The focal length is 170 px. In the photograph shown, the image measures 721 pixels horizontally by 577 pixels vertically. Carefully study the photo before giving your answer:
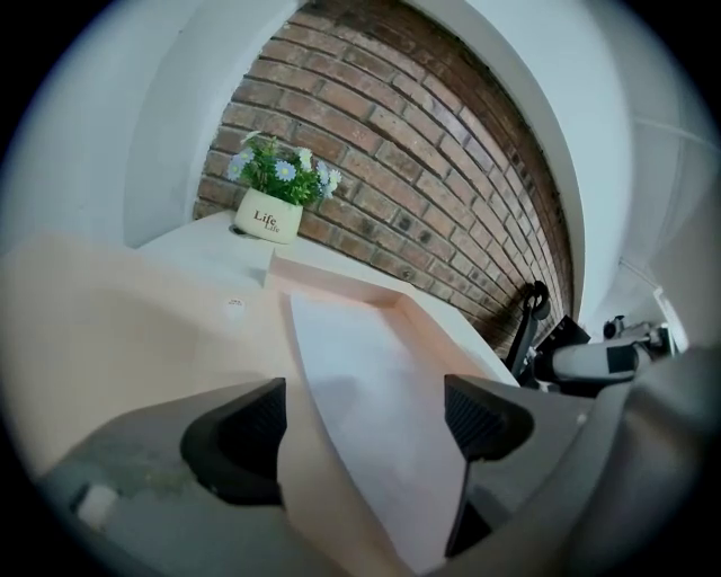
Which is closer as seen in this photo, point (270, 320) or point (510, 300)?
point (270, 320)

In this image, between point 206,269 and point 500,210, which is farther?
point 500,210

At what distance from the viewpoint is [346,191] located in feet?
1.149

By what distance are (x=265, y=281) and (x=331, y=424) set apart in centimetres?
15.9

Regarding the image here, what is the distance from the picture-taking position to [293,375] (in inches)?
4.89

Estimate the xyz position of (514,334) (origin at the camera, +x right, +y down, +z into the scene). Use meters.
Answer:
(1.044, 0.296, 0.945)

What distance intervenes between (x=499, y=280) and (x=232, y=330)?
844 mm

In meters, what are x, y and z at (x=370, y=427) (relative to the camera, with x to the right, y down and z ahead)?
(0.005, 0.112, 0.118)

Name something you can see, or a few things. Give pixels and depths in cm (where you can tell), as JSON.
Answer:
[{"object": "folder", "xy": [136, 328]}, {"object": "sheet", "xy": [372, 396], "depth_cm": 14.6}, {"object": "pot", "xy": [272, 209], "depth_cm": 25.4}]

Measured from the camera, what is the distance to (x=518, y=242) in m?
0.531

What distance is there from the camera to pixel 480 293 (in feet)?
2.048

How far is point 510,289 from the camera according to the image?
663 millimetres

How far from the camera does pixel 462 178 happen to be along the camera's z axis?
0.375 meters

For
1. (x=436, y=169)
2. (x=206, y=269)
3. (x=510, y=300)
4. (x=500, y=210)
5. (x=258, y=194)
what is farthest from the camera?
(x=510, y=300)

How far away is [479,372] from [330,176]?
351 millimetres

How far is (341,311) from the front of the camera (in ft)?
0.748

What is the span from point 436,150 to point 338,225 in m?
0.310

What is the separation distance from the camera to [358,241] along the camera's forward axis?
422 mm
